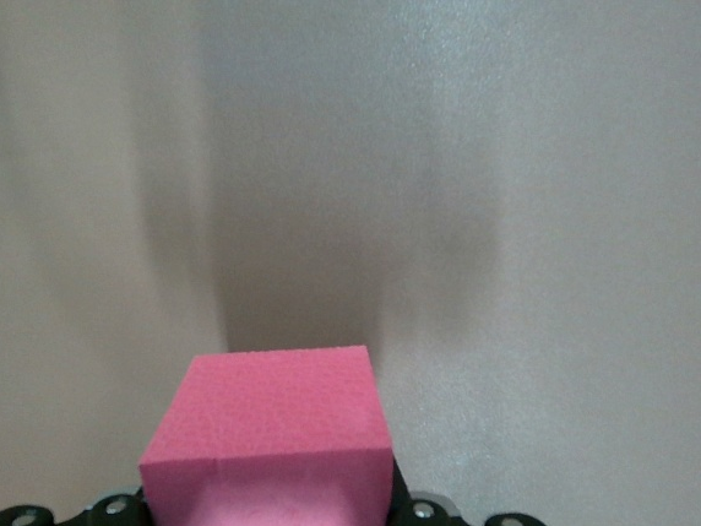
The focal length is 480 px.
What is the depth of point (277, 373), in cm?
15.4
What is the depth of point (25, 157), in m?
0.22
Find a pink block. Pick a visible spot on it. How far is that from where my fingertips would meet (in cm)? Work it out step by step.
Where the fingertips would meet: pixel (282, 479), depth ≈ 16.4 cm
Pink block: pixel (266, 465), depth ≈ 11.3 cm
Ahead = object depth - fingertip depth = 11.3 - 16.4 = -5.1 cm
Right of the fingertips ≈ -0.1 cm
Down from the fingertips ≈ -2.3 cm
Distance = √(ahead² + right² + down²) = √((-5.1)² + (-0.1)² + (-2.3)²) = 5.6 cm
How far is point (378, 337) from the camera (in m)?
0.20
